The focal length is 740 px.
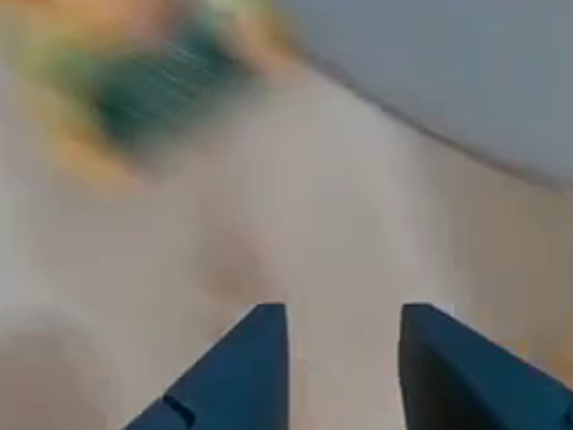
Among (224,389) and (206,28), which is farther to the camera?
(206,28)

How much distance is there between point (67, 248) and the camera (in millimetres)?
187

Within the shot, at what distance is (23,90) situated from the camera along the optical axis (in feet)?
0.618

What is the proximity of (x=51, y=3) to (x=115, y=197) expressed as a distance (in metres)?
0.052

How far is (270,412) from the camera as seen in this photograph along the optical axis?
0.246 feet

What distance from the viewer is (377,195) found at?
0.172m

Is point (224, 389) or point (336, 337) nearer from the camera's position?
point (224, 389)

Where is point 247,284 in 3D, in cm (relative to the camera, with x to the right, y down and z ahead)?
(-0.9, 1.7, 17.8)

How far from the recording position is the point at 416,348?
0.094 m

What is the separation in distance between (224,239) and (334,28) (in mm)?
56

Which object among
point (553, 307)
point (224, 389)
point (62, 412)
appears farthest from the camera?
point (62, 412)

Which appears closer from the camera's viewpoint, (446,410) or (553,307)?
(446,410)

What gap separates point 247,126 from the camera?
17.7cm

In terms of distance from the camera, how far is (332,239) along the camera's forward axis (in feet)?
0.571

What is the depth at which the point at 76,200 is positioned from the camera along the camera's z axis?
7.33 inches

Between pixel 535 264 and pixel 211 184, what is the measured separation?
0.077 m

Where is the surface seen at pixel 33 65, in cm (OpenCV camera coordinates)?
(-6.4, -3.8, 18.7)

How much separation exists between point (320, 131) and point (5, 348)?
0.323 ft

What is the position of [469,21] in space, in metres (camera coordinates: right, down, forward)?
(0.041, -0.044, 0.167)

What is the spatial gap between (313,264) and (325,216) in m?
0.012

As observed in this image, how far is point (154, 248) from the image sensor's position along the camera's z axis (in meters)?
0.182

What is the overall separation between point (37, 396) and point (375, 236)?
0.095m

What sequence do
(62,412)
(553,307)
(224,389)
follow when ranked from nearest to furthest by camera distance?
(224,389) → (553,307) → (62,412)
